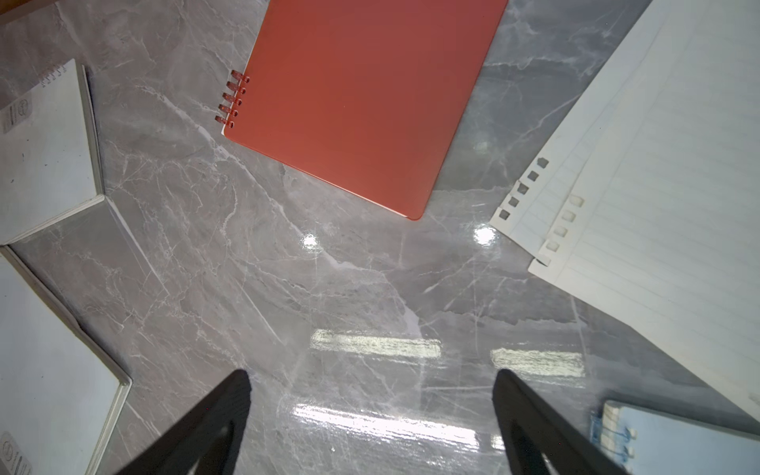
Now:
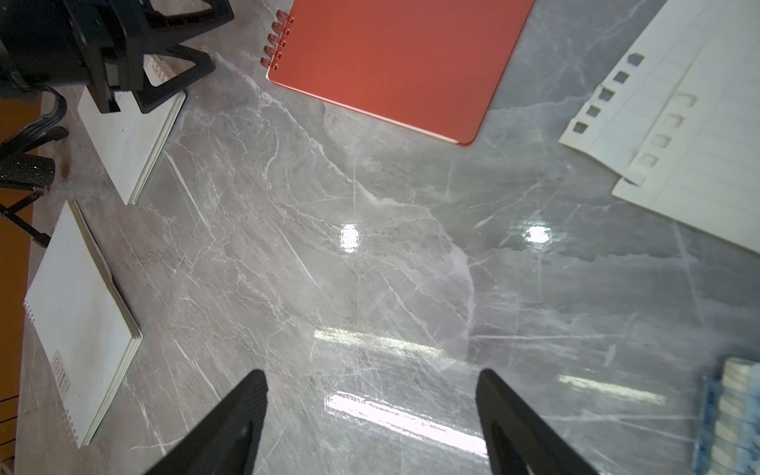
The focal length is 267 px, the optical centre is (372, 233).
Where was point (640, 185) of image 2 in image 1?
[547, 265]
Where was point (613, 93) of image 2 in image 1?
[527, 188]
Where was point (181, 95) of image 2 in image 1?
[122, 136]
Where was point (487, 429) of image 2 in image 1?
on the gripper
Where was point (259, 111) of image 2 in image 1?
[215, 164]
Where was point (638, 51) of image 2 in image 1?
[544, 156]
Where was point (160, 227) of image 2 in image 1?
[102, 278]
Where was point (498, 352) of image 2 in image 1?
[446, 401]
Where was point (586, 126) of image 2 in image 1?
[508, 214]
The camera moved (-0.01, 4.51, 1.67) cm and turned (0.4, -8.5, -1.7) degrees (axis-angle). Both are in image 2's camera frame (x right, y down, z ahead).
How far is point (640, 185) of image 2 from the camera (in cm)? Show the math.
Same point in image 1: (547, 265)
Lens distortion: small
Without the rotation = (547, 265) rotated by (-0.4, 8.5, 1.7) degrees = (609, 277)
Disparity in y = 277 - 185 = 92 px
Pixels from centre = 277 - 233 = 44 px
Depth = (focal length · move down - pixels from centre · move ahead) / disparity = (267 · 4.51 - 44 · 1.67) / 92 = (1204.17 - 73.48) / 92 = 1130.69 / 92 = 12.3 cm
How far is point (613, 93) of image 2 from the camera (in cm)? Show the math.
Same point in image 1: (527, 188)
Lens distortion: small, but non-square pixels can throw off triangulation
Estimated depth ≈ 13.8 cm
